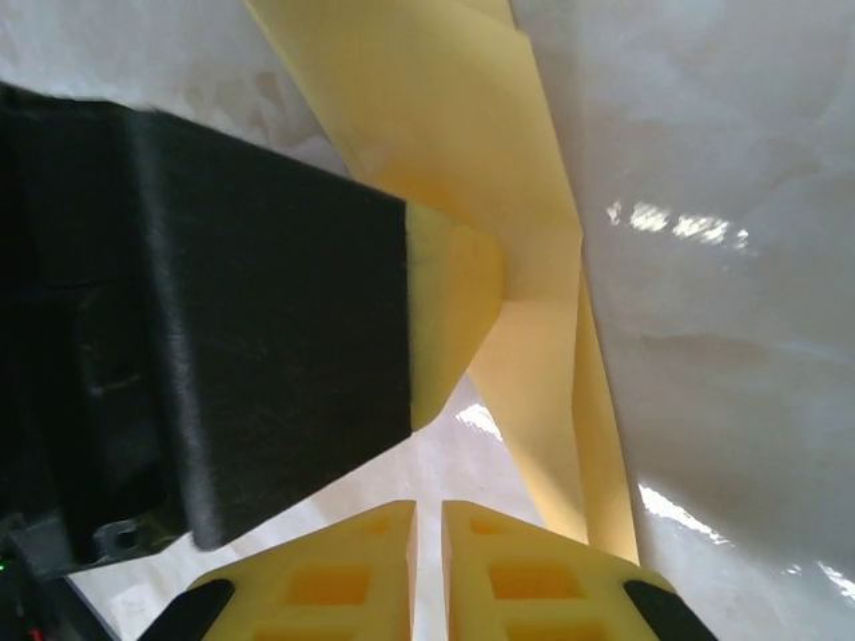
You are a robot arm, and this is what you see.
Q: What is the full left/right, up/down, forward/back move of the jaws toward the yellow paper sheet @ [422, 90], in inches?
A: 0.1 inches to the left; 2.7 inches up; 2.3 inches forward
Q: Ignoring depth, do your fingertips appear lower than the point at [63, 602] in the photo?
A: no
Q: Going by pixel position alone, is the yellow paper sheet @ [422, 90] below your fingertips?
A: no
